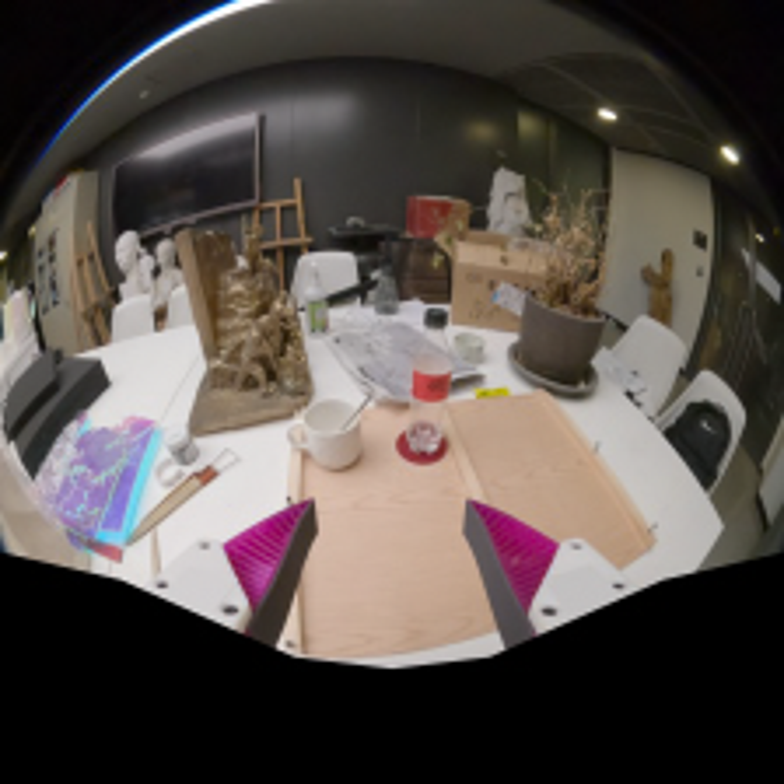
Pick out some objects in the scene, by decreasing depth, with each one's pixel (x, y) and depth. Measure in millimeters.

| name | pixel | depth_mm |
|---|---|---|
| cardboard box | [425, 215] | 1866 |
| white chair | [337, 271] | 1668 |
| white chair | [180, 309] | 1255 |
| cardboard box | [484, 260] | 866 |
| bronze sculpture | [250, 330] | 606 |
| red round coaster | [404, 449] | 521 |
| wooden handled tool | [201, 481] | 425 |
| white mug | [323, 435] | 423 |
| plastic bottle with red label | [432, 372] | 417 |
| wooden board | [390, 568] | 345 |

